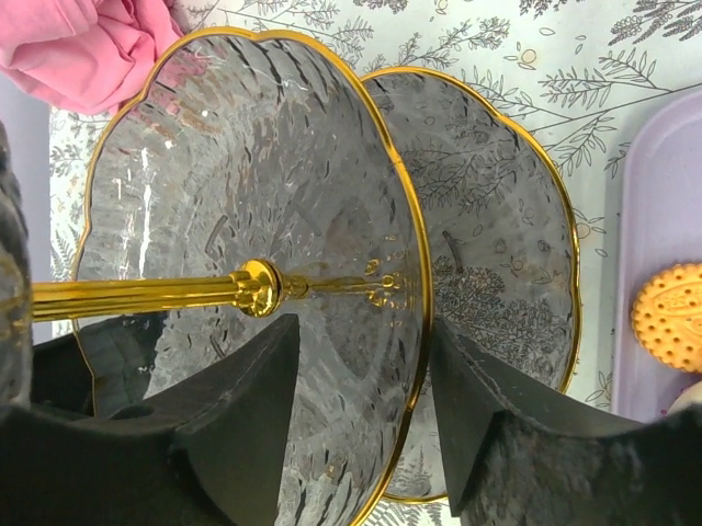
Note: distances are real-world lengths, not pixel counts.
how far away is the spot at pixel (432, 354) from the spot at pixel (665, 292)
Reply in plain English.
Estimated: 13.5 cm.
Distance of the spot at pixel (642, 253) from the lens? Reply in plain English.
About 21.7 cm.
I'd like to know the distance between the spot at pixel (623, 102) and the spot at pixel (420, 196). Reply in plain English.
11.4 cm
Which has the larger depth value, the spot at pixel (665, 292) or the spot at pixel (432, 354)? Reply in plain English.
Probably the spot at pixel (665, 292).
